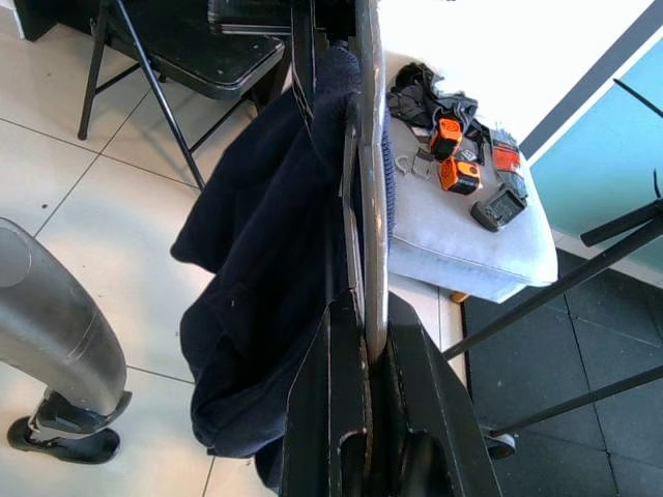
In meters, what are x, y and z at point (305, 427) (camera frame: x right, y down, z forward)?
(-0.004, 0.029, 0.066)

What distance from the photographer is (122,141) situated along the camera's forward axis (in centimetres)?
114.5

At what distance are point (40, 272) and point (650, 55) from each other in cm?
132.8

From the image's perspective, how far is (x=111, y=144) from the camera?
3.693 ft

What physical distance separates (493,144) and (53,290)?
0.99m

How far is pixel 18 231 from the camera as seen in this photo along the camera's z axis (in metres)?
0.37

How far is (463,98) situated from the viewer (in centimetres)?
105.8

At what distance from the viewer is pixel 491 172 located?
1014mm

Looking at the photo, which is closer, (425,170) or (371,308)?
(371,308)

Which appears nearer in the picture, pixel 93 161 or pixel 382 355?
pixel 382 355

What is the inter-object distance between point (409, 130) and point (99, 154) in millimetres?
803

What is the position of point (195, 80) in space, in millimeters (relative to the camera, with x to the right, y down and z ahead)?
(-279, -334, 856)

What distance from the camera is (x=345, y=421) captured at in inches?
2.53

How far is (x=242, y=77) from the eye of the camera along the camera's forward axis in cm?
89.3

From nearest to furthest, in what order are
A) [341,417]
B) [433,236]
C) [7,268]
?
1. [341,417]
2. [7,268]
3. [433,236]

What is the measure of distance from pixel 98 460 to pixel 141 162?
2.406ft

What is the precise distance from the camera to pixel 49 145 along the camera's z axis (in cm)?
105.2
